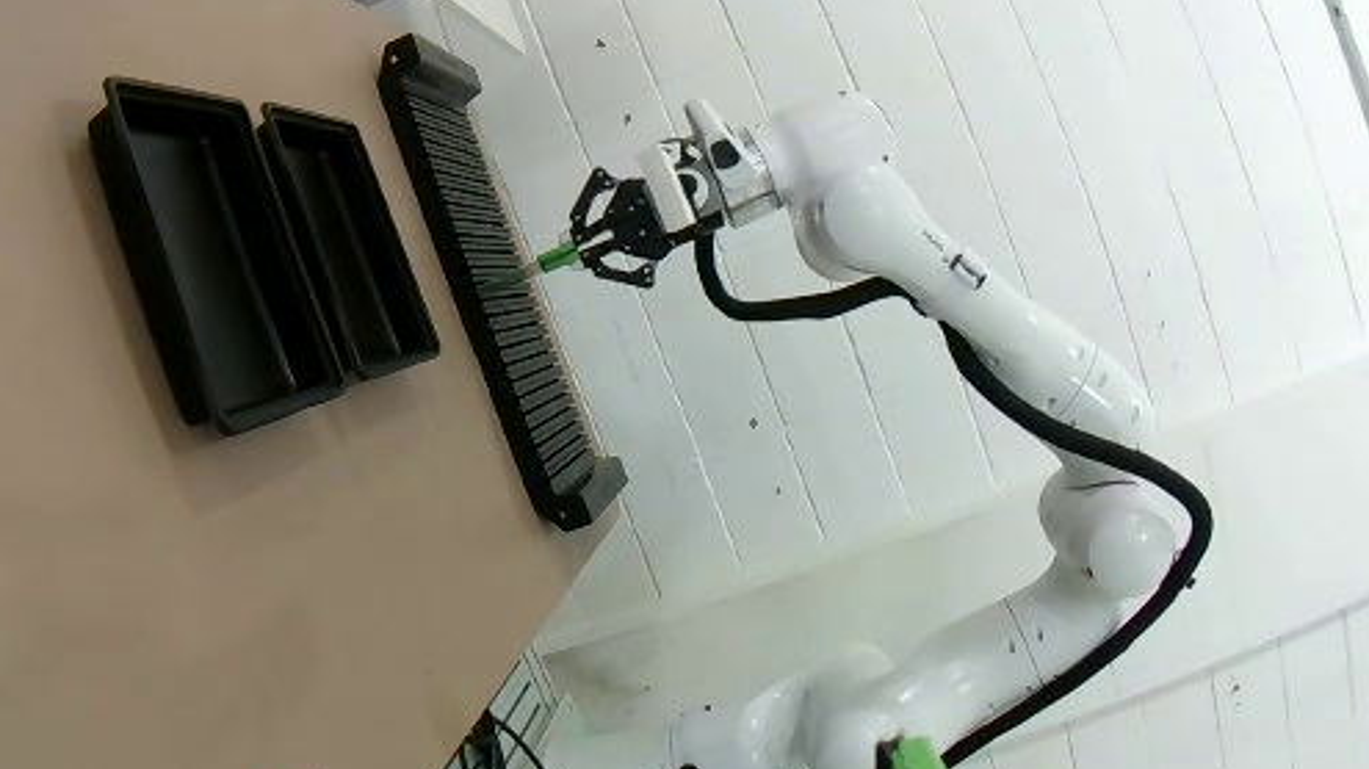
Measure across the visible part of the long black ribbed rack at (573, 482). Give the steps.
Actual size: about 46.9 cm
Opposite edges: (410, 38), (589, 520)
Size in pixels = sqrt((589 - 410)^2 + (520 - 38)^2) = 514 px
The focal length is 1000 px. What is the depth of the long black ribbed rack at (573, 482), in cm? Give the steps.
Depth = focal length * actual size / size in pixels = 1000 * 46.9 / 514 = 91.2 cm
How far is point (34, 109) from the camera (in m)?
0.393
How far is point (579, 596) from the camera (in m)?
2.222
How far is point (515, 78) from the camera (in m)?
2.040
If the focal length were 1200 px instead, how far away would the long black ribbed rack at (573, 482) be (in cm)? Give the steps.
Depth = focal length * actual size / size in pixels = 1200 * 46.9 / 514 = 109.5 cm
